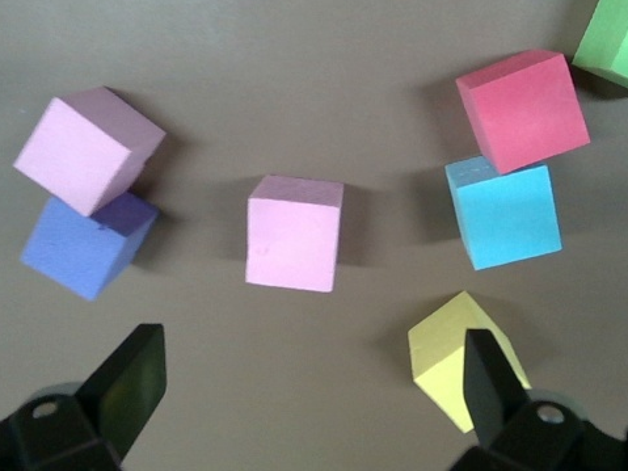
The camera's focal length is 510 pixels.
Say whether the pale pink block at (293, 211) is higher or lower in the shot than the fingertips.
higher
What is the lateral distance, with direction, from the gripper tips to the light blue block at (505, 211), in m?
right: 0.113 m
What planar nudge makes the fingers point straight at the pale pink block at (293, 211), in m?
left: 0.026 m, then up: 0.014 m
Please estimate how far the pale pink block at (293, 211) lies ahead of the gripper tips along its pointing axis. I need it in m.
approximately 0.176 m
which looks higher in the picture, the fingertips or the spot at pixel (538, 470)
the fingertips
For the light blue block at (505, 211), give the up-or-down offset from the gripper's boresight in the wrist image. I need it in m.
up: 0.014 m
